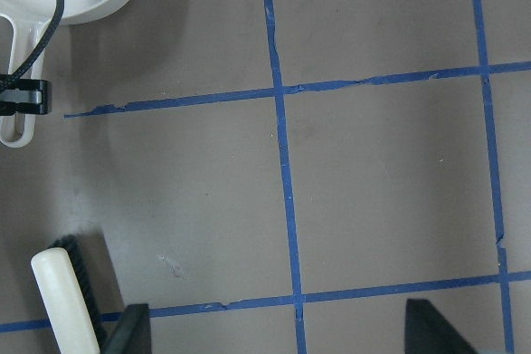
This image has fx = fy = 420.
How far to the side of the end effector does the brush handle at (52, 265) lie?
21.2cm left
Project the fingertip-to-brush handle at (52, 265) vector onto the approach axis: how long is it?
~26.8cm
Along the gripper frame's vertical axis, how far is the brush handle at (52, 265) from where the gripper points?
8.3cm down
